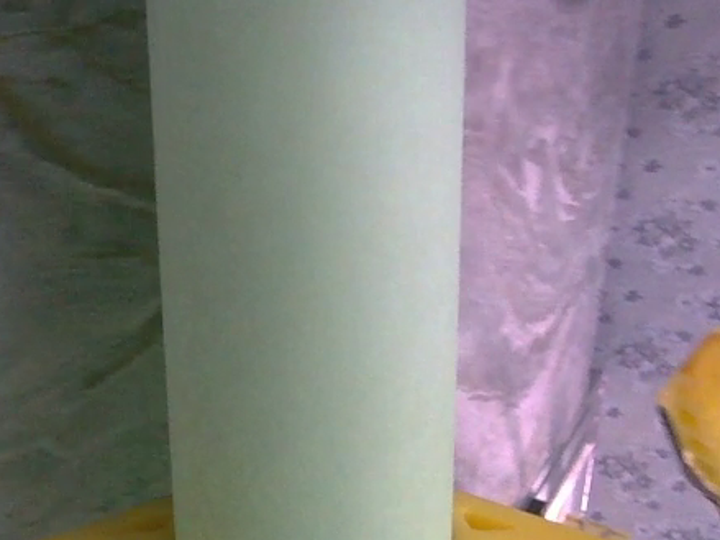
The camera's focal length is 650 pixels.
Looking at this photo, what's the depth of the spot at <9, 378>?
(1) 395 mm
(2) 94 mm
(3) 812 mm
(4) 192 mm
-> 2
How much further from the camera does the spot at <681, 486> appear to be than the spot at <428, 430>?
(1) 849 mm
(2) 546 mm
(3) 226 mm
(4) 351 mm
-> 2
Q: distance between the spot at <9, 378> and the spot at <43, 256>?
-> 19 mm
Distance from the spot at <64, 71> to the spot at <681, 486>?
(1) 650 mm
(2) 1328 mm
-> 1
I'd like to know the distance between the spot at <428, 430> and the spot at <333, 235>.
-> 20 mm
Which one is more in the foreground, the spot at <64, 71> or the spot at <496, 32>?
(1) the spot at <64, 71>
(2) the spot at <496, 32>
-> 1
How much distance separates the camera from the spot at <333, 235>?
(1) 21 mm
(2) 32 mm
(3) 14 mm
(4) 49 mm
-> 4
Say the depth of the spot at <43, 256>.
(1) 96 mm
(2) 161 mm
-> 1
